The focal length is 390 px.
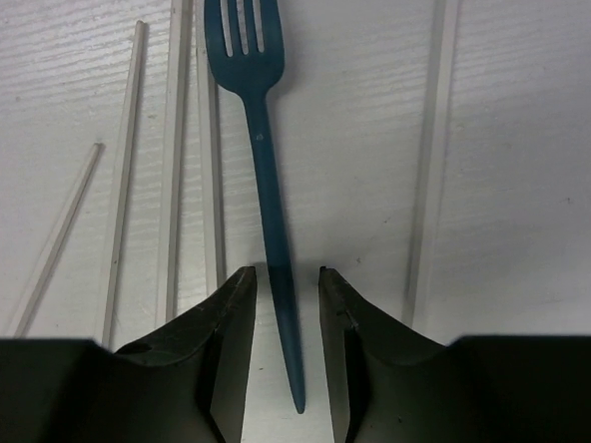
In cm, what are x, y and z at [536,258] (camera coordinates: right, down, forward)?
(8.8, 1.4, 14.5)

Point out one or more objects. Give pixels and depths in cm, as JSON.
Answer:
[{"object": "teal fork", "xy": [260, 134], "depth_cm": 13.0}]

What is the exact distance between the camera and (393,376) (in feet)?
0.203

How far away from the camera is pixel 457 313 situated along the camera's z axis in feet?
0.501

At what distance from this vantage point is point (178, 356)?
71 millimetres

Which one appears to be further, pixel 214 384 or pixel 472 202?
pixel 472 202

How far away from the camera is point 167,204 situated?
0.144 m

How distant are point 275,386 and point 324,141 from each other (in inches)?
4.11

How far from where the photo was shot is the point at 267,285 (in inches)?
6.02

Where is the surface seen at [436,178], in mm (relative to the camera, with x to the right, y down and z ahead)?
(49, -15, 138)

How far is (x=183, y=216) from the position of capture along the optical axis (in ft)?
0.481

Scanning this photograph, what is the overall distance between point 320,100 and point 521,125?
6.7 centimetres

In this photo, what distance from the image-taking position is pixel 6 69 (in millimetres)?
133

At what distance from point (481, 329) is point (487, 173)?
0.062 m

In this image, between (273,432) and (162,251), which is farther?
(273,432)

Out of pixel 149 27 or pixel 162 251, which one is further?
pixel 162 251

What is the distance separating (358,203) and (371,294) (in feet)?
0.121

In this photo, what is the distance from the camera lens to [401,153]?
0.446 ft
